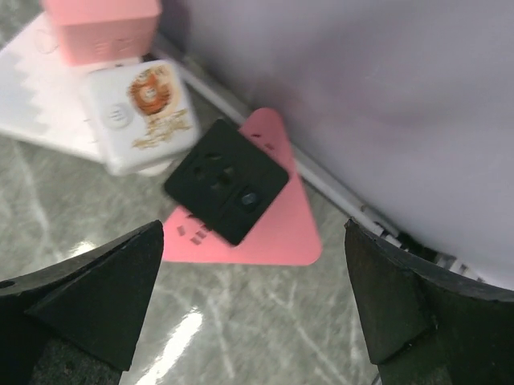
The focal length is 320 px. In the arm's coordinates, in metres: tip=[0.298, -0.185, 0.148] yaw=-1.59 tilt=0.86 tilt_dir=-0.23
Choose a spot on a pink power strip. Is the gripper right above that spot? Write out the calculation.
Pink power strip: at (284, 238)
Going straight down, the gripper lands at: (238, 218)
Offset right in the picture ~ 0.045 m
Offset up in the picture ~ -0.024 m
Picture right, in the arm's axes = (cos(yaw), sin(yaw)) = (cos(-1.59), sin(-1.59)) = (-0.019, -1.000)
Picture up, in the arm's axes = (-sin(yaw), cos(yaw)) = (1.000, -0.019)
Move = offset right * picture right + offset up * picture up = 0.045 * (-0.019, -1.000) + (-0.024) * (1.000, -0.019) = (-0.025, -0.045) m
Goal = tip + move = (0.298, -0.185) + (-0.025, -0.045) = (0.273, -0.230) m
Distance to move = sqrt((-0.025)**2 + (-0.045)**2) = 0.051 m
Lined up (within 0.02 m)? 0.051 >= 0.02, so no
